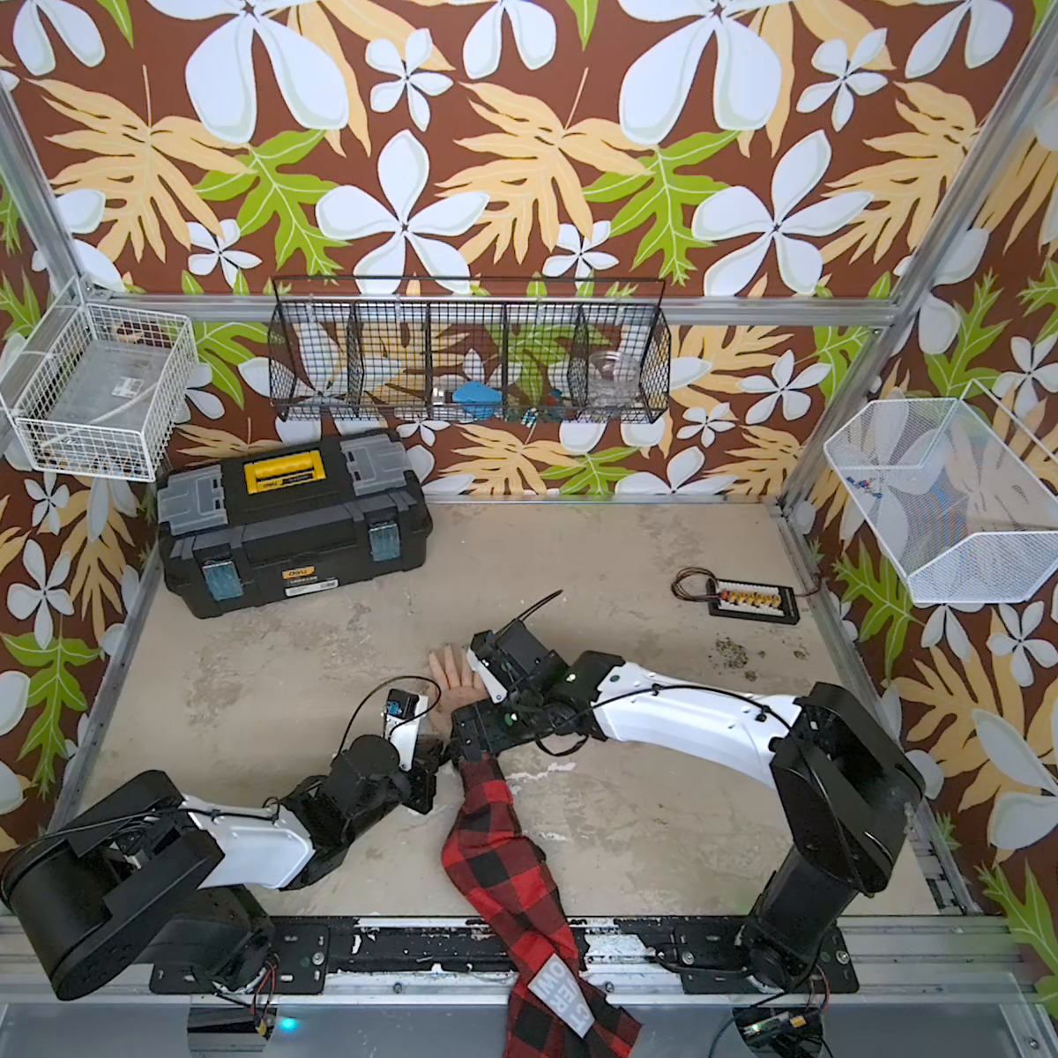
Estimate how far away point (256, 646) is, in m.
1.032
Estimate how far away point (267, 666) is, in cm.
101.1
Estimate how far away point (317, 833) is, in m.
0.672
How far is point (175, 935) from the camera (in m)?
0.538
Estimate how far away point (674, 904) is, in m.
0.801
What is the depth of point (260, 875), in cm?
58.4
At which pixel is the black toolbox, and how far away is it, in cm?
(265, 522), 96.6 cm
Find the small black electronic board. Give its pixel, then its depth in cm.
(740, 599), 106.8 cm
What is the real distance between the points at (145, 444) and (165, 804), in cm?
46.2
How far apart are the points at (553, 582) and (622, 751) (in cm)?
31.2
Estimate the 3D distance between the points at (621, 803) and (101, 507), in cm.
90.9
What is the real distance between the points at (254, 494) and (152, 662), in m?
0.313
